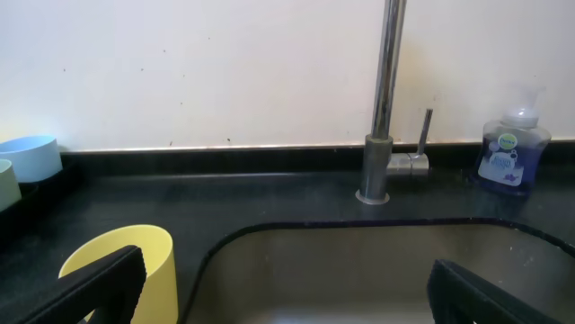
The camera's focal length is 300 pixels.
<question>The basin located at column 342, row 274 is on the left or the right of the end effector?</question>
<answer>right</answer>
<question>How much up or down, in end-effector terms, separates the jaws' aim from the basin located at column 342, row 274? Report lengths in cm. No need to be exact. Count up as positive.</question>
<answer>-20</answer>
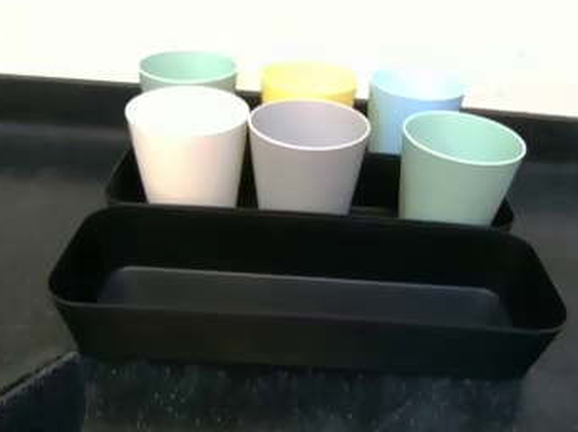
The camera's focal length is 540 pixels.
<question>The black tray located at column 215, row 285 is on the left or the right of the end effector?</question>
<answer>left</answer>
